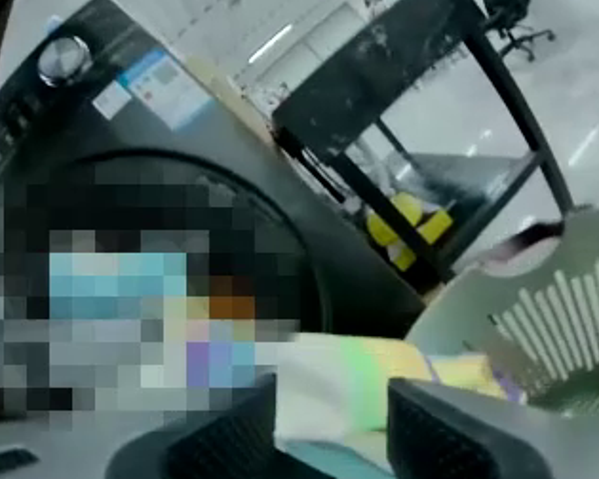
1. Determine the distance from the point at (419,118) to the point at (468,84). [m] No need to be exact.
I get 0.6 metres.
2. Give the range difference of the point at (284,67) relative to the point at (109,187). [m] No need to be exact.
That's about 4.4 metres.
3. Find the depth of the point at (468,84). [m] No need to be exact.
About 2.3 metres.
